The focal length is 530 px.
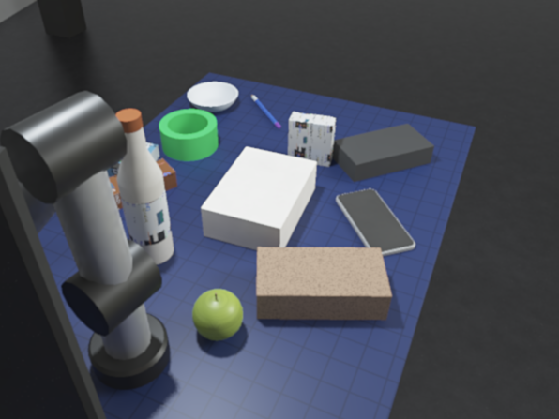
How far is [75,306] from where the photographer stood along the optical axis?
54.5 centimetres

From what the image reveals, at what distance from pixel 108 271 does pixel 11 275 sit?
21.0cm

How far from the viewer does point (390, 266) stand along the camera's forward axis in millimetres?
772

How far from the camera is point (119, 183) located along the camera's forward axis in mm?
681

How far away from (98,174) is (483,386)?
153.5cm

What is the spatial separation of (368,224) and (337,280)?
6.75 inches

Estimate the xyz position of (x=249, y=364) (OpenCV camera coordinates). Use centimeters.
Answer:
(-3.6, 18.7, 64.1)

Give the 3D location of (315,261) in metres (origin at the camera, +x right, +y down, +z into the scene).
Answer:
(0.048, 0.069, 0.711)

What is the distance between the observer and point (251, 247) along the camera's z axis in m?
0.791

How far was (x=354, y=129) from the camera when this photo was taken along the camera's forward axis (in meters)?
1.058

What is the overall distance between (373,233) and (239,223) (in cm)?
20.6

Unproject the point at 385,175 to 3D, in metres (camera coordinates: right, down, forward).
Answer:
(0.184, -0.059, 0.942)

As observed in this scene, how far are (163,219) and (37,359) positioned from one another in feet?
1.238

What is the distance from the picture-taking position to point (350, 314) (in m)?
0.689

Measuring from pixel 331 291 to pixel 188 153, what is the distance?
0.419 m

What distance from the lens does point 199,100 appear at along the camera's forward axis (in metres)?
1.128

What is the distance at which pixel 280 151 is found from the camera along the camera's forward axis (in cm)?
99.6

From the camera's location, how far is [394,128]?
38.99 inches
